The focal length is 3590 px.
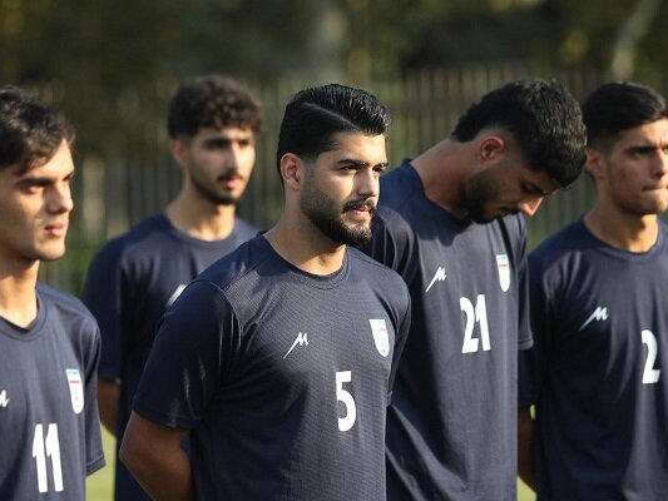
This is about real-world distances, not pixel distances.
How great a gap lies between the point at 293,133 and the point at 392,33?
50007 millimetres

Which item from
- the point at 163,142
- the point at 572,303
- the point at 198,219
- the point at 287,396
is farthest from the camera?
the point at 163,142

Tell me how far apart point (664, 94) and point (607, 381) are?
3458 centimetres

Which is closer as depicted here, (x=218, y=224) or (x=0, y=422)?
(x=0, y=422)

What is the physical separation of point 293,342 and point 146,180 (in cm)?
3955

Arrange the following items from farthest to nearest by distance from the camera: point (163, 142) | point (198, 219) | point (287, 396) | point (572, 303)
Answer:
1. point (163, 142)
2. point (198, 219)
3. point (572, 303)
4. point (287, 396)

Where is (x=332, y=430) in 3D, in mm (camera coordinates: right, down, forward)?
(-4, 550, 10984)

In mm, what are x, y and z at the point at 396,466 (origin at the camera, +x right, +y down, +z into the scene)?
(227, 783, 13000)

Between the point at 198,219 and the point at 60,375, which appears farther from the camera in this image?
the point at 198,219

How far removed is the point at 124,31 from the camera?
56.2 meters

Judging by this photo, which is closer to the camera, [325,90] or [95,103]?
[325,90]

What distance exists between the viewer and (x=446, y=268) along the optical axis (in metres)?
13.4

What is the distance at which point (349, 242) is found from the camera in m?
11.2

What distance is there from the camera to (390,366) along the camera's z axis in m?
11.7

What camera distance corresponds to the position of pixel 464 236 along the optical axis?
13586 millimetres

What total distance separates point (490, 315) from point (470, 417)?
1.66 feet

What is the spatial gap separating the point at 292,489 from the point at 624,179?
454 cm

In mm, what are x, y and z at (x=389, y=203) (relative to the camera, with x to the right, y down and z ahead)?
(205, -175, 13336)

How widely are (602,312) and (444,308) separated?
1516mm

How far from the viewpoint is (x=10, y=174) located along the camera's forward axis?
38.9 ft

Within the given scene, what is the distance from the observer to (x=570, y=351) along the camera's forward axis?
14680mm

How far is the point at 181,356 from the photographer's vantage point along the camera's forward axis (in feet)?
35.5

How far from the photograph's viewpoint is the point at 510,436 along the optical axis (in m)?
13.6
